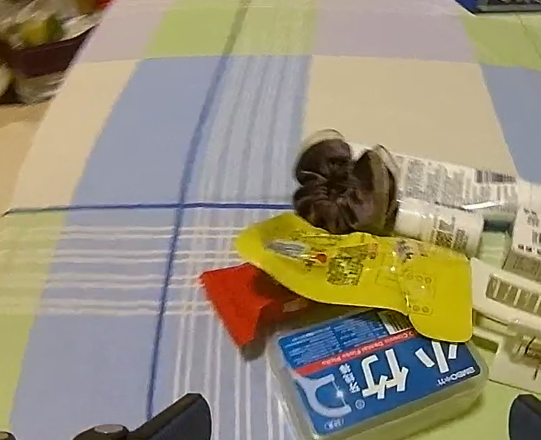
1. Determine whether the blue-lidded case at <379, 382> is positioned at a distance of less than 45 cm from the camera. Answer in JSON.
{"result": true}
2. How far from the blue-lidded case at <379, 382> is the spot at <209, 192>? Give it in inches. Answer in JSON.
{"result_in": 6.6}
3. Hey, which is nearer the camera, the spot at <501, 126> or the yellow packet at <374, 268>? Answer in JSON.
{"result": "yellow packet at <374, 268>"}
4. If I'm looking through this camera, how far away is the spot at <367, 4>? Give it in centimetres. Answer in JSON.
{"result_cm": 49.4}
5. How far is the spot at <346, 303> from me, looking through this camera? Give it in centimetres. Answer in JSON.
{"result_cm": 21.7}
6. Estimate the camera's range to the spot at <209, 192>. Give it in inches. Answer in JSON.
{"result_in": 12.7}
